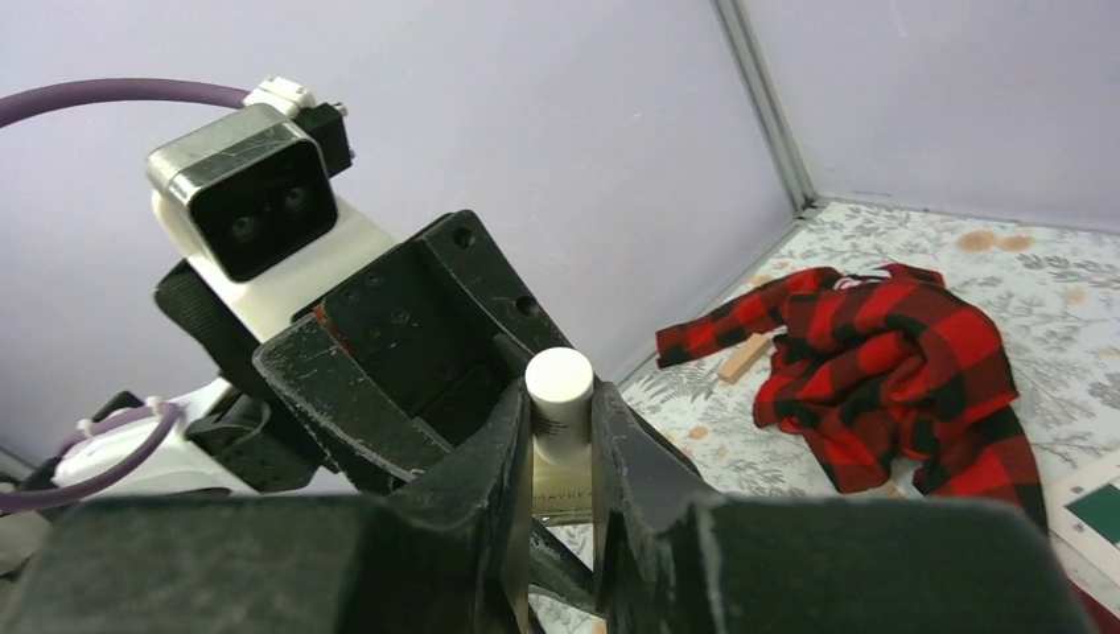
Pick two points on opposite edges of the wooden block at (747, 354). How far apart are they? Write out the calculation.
Physical size ≈ 7.9 cm
Edges: (722, 380), (765, 337)
Size in pixels = √((765 - 722)² + (380 - 337)²) = 61 px
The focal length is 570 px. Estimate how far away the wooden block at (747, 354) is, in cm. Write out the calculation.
Depth = focal length × physical size / size in pixels = 570 × 7.9 / 61 = 73.8 cm
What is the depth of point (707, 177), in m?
0.88
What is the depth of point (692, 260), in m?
0.91
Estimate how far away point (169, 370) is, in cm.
64.3
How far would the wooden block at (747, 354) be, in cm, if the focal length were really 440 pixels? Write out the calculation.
Depth = focal length × physical size / size in pixels = 440 × 7.9 / 61 = 57.0 cm
